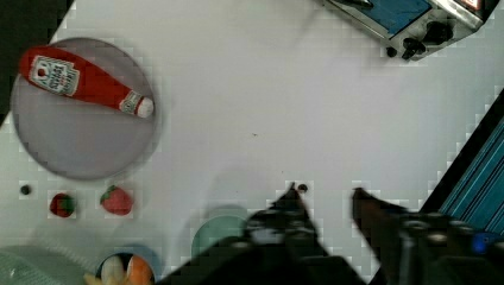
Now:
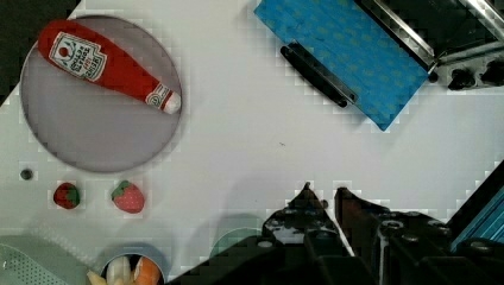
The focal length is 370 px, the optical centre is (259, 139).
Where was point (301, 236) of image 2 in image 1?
on the gripper
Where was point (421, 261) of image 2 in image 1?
on the gripper
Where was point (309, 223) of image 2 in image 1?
on the gripper
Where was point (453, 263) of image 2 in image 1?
on the gripper
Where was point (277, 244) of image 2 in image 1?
on the gripper
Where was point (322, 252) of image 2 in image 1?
on the gripper
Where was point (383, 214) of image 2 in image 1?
on the gripper
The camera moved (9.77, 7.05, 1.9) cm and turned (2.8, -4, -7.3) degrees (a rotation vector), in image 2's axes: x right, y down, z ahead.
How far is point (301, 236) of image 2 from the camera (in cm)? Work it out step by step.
Same point in image 1: it moves with the camera, so can't triangulate
Depth by eye ≈ 11.3 cm
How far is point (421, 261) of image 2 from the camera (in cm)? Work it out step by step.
Same point in image 1: it moves with the camera, so can't triangulate
Depth by eye ≈ 10.0 cm
